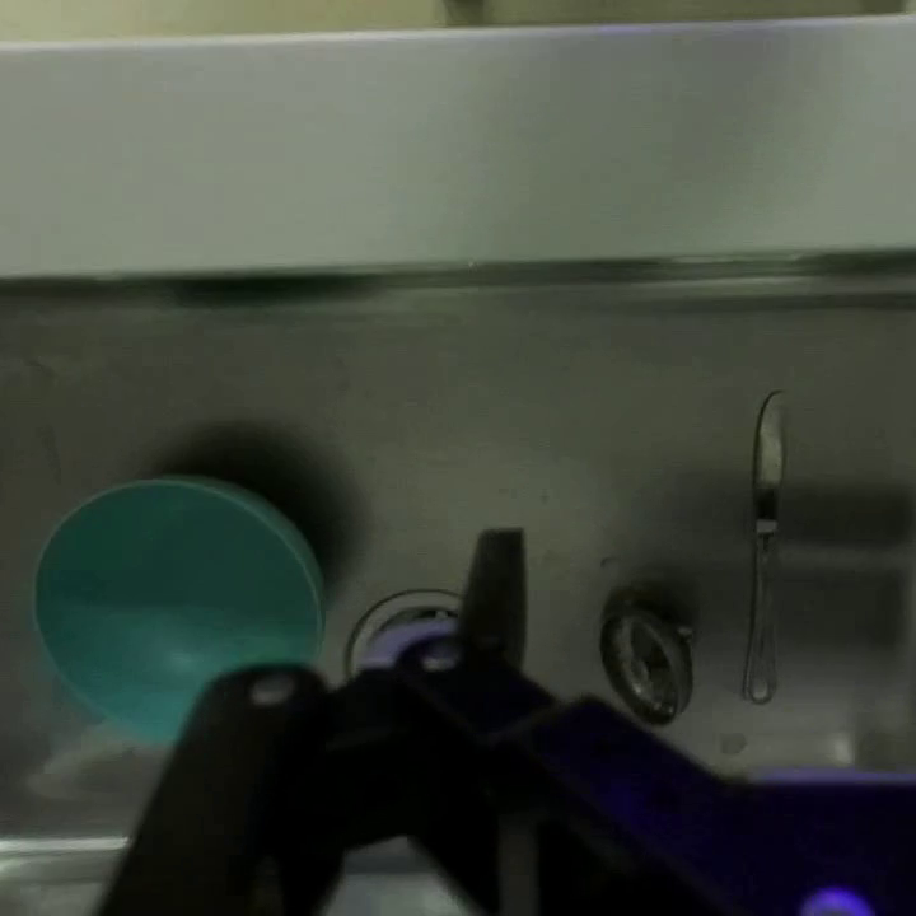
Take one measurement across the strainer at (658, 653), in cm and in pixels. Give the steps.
Physical size ~ 6.1 cm
Edge pixels: (601, 653), (691, 653)
Apparent size = 691 - 601 = 90 px
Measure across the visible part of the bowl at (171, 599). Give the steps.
Physical size ~ 18.2 cm
Edge pixels: (54, 665), (293, 525)
Apparent size = sqrt((293 - 54)**2 + (665 - 525)**2) = 277 px
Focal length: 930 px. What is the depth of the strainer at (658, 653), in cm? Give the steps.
Depth = focal length * physical size / apparent size = 930 * 6.1 / 90 = 63.0 cm
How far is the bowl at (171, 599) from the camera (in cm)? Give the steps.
Depth = focal length * physical size / apparent size = 930 * 18.2 / 277 = 61.1 cm
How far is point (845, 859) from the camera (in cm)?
7.8
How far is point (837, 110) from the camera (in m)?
0.410
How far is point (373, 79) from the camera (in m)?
0.401
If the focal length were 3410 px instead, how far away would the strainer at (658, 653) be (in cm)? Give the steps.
Depth = focal length * physical size / apparent size = 3410 * 6.1 / 90 = 231.1 cm
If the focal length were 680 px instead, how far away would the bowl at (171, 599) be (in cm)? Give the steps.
Depth = focal length * physical size / apparent size = 680 * 18.2 / 277 = 44.7 cm
